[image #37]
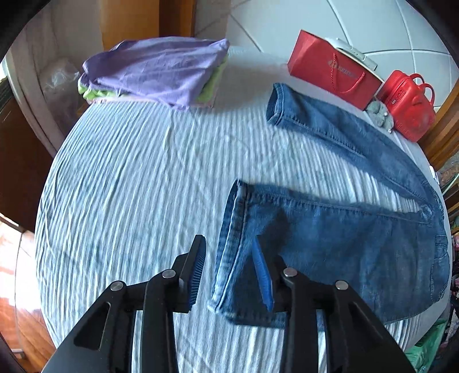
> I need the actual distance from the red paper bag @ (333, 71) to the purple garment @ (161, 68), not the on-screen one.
about 42.0 centimetres
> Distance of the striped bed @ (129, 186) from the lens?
about 18.5 centimetres
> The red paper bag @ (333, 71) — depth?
about 32.3 centimetres
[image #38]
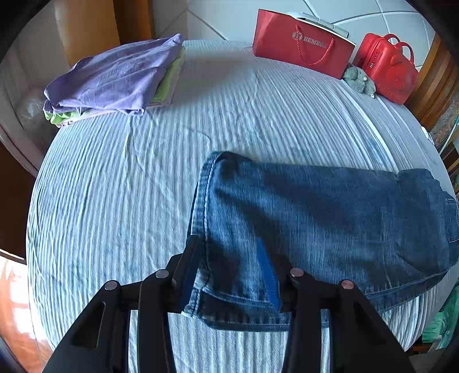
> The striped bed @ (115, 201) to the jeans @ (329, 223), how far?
about 22.9 centimetres
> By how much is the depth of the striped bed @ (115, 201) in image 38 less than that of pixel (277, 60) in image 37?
27.4 centimetres
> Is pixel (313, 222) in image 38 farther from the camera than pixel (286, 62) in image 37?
nope
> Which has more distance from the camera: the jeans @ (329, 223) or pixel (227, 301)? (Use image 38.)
the jeans @ (329, 223)
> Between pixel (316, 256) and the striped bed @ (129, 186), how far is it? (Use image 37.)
about 23.0 centimetres
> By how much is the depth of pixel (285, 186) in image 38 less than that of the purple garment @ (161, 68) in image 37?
4.6 centimetres
